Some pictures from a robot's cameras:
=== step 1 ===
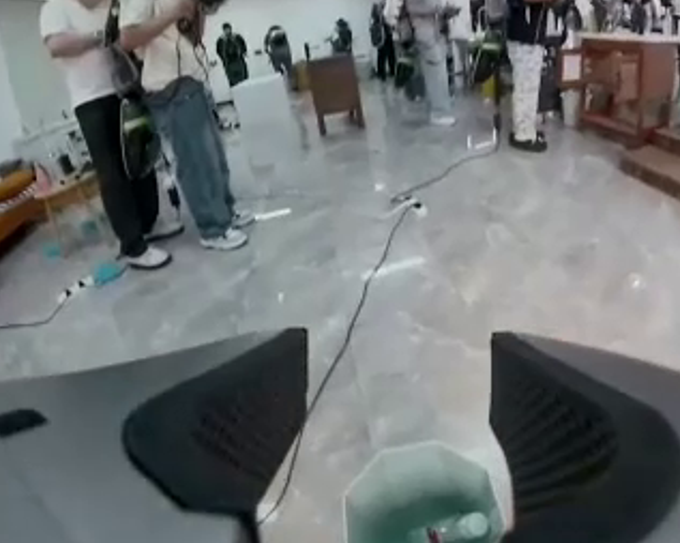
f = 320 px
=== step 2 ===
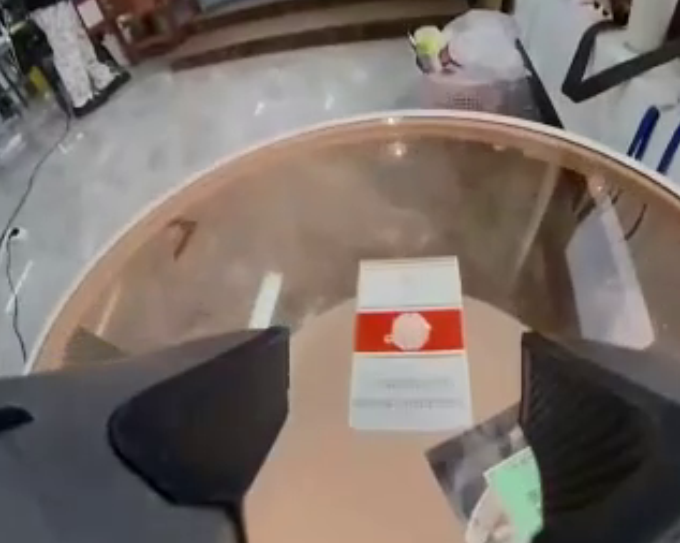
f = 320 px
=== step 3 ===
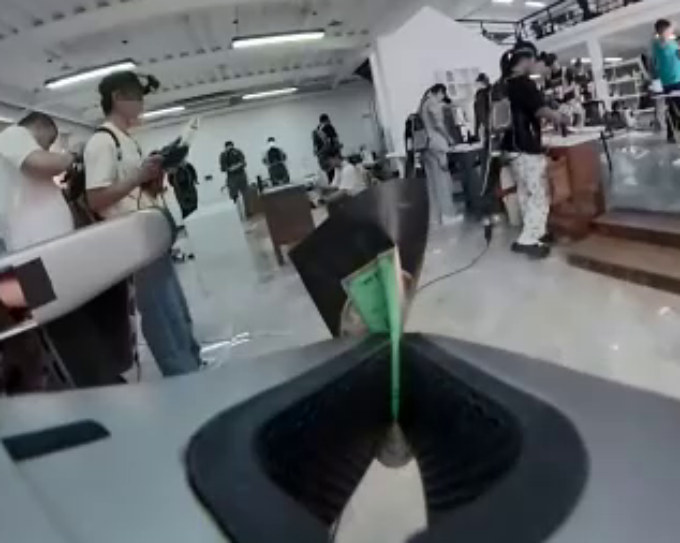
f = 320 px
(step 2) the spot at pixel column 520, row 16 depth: 0.82 metres
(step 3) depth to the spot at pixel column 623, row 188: 2.05 metres
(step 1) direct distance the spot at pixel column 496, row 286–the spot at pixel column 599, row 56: 1.98 metres
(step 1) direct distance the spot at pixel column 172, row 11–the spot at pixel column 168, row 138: 0.55 metres
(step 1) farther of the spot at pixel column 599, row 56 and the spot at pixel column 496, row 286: the spot at pixel column 599, row 56
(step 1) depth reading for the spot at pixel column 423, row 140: 2.42 metres
